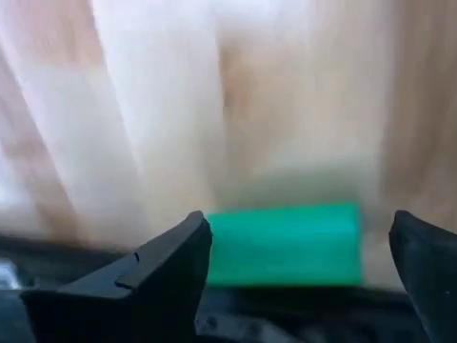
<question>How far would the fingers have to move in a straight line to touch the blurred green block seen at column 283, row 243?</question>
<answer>around 0.008 m</answer>
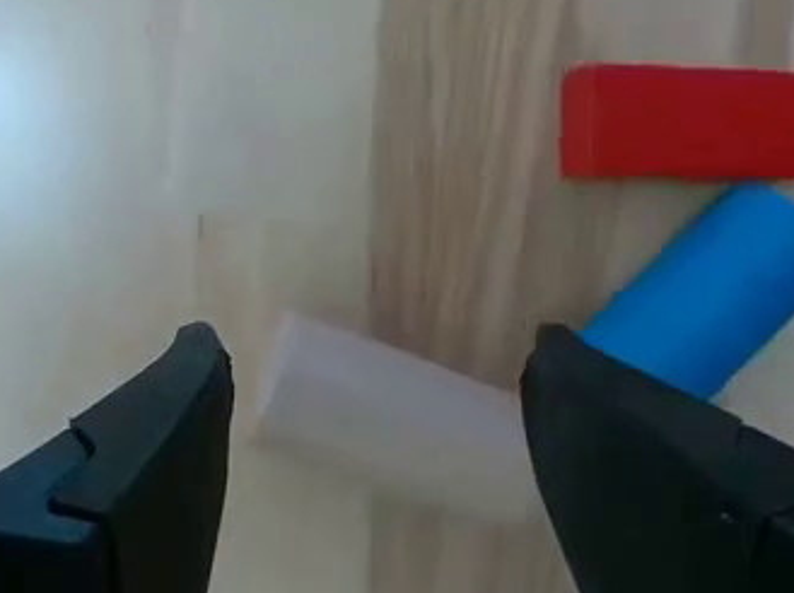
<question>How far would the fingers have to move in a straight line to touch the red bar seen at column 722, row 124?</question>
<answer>around 0.116 m</answer>
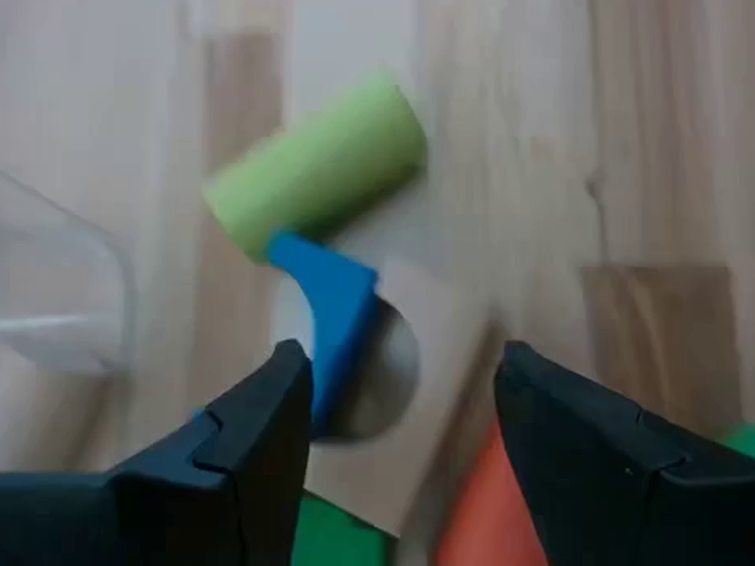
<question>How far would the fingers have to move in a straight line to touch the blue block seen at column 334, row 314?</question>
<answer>around 0.029 m</answer>
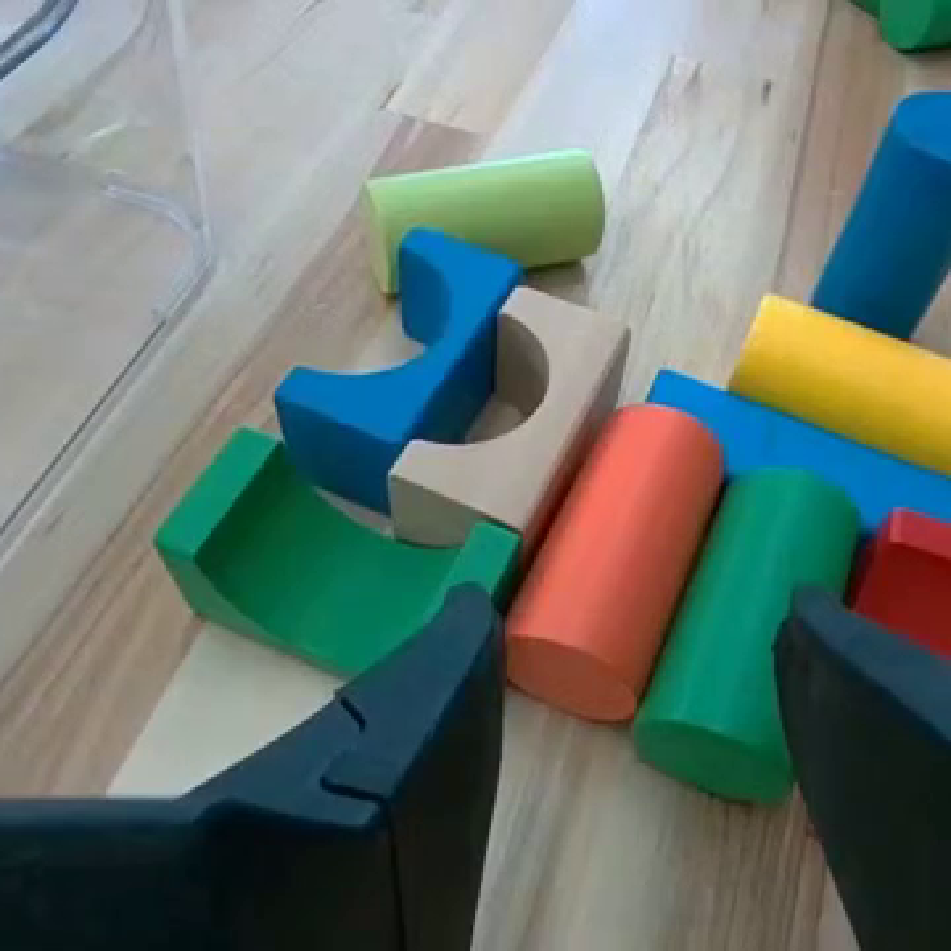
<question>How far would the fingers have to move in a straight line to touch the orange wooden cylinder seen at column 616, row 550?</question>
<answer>around 0.048 m</answer>
